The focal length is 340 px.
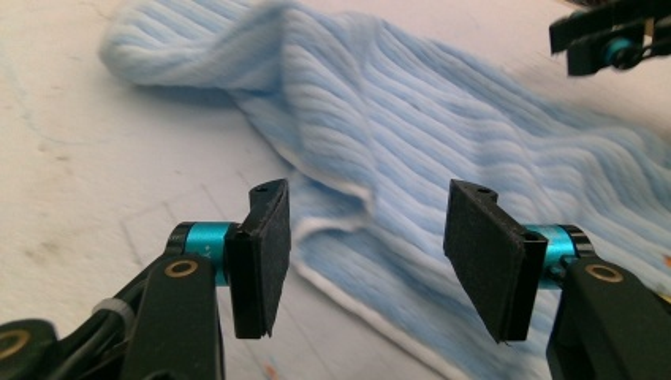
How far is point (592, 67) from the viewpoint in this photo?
0.219 metres

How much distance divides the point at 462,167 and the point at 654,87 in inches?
11.05

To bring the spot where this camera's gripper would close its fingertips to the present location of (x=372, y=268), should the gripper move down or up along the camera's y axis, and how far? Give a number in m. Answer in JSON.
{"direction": "down", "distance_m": 0.029}

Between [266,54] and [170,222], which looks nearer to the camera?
[170,222]

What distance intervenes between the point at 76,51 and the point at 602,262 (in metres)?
0.309

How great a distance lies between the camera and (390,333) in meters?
0.140

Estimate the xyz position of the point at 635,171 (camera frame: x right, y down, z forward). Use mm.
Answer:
(199, -12, 227)

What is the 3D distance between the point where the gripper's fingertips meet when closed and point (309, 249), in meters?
0.056

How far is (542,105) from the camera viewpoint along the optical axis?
0.900ft

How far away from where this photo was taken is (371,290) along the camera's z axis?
5.93 inches

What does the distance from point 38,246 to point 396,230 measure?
158 mm

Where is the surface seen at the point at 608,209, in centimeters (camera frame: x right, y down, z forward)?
(16.8, 1.2, 21.0)

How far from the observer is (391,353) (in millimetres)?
135

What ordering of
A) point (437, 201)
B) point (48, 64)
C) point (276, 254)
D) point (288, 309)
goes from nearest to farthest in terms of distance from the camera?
point (276, 254)
point (288, 309)
point (437, 201)
point (48, 64)

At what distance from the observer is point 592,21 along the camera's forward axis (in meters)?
0.251

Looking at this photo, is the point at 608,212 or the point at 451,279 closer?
the point at 451,279

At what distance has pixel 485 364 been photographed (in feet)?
0.447

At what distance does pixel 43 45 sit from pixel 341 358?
0.283 m

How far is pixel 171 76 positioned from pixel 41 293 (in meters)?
0.133

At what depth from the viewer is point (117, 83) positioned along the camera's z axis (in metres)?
0.220

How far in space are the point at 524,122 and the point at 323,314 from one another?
0.215 metres

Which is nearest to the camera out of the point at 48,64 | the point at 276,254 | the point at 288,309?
the point at 276,254

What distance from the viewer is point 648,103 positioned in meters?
0.314

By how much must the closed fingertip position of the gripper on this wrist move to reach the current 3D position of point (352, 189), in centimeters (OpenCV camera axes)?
(-0.2, -0.8, 5.5)

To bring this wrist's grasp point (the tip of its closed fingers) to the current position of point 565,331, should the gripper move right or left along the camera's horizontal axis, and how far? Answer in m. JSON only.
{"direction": "right", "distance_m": 0.036}

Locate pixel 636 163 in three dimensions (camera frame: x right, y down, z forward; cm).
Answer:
(20.4, -1.8, 23.0)

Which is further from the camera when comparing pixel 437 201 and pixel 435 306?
pixel 437 201
